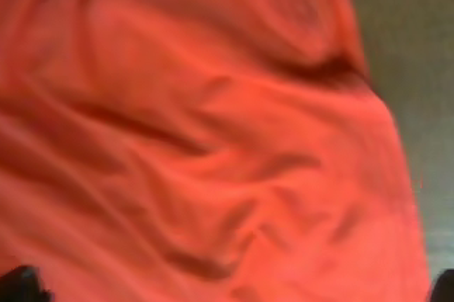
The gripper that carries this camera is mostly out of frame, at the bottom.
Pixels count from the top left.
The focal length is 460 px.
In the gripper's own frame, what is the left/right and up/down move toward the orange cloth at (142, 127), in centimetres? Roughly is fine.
6 cm left, then 6 cm down

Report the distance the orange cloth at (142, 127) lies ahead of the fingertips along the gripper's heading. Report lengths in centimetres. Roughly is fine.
21 cm

